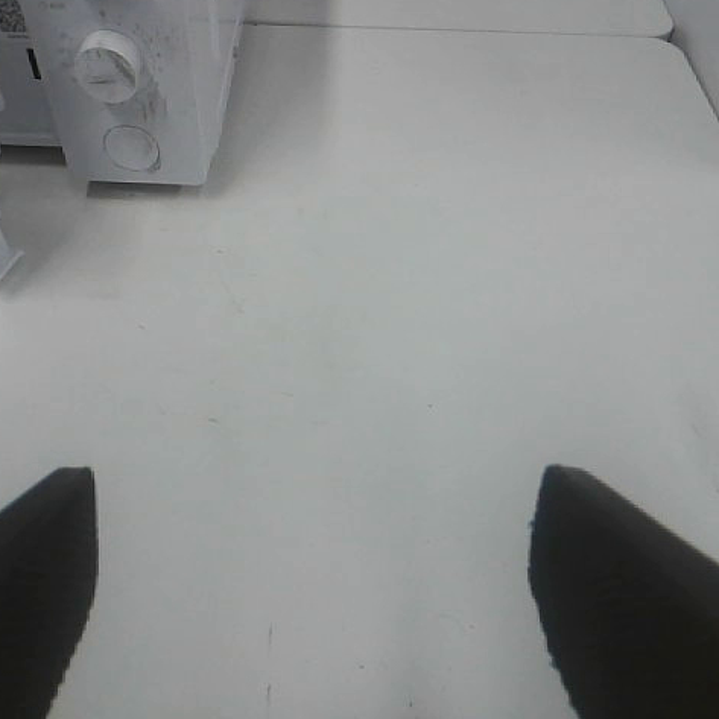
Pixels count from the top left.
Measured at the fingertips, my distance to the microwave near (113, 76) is 38.0 centimeters.
